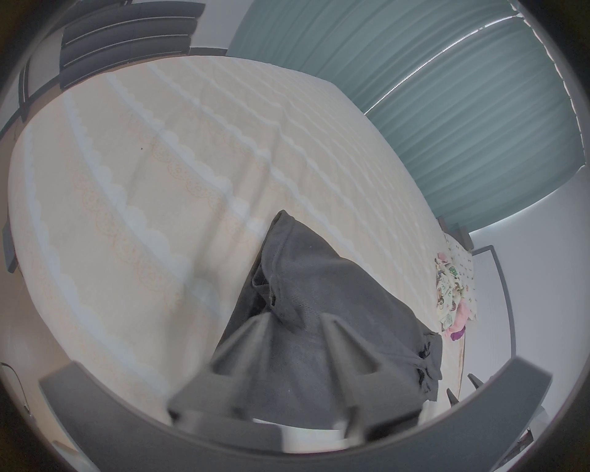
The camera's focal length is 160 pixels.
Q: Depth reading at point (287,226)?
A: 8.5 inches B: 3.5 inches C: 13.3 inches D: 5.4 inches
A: D
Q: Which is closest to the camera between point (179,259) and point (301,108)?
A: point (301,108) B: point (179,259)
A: B
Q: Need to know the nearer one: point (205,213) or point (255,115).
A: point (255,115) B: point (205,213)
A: B
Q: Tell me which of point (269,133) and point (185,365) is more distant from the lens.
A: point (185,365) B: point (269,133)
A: B
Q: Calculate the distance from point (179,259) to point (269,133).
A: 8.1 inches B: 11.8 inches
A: A
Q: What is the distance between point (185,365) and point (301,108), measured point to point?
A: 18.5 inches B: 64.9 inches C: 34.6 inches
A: A
